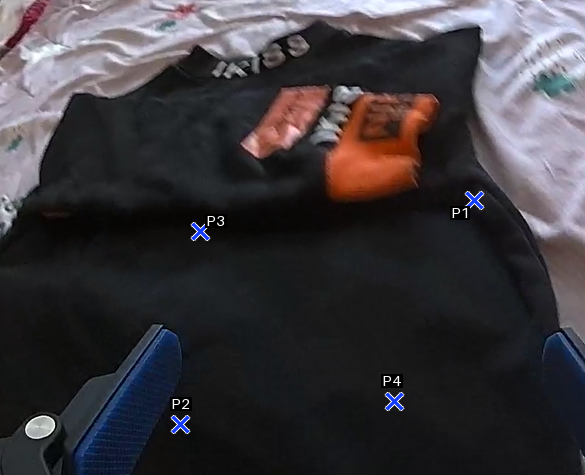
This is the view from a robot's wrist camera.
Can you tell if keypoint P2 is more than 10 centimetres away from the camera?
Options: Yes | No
Yes
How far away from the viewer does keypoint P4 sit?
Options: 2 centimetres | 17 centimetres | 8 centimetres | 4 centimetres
17 centimetres
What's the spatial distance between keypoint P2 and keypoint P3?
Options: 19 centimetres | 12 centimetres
12 centimetres
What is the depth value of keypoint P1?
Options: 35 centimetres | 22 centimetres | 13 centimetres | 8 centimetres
22 centimetres
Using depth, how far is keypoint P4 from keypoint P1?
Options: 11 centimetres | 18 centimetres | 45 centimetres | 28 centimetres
11 centimetres
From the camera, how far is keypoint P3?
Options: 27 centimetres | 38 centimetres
27 centimetres
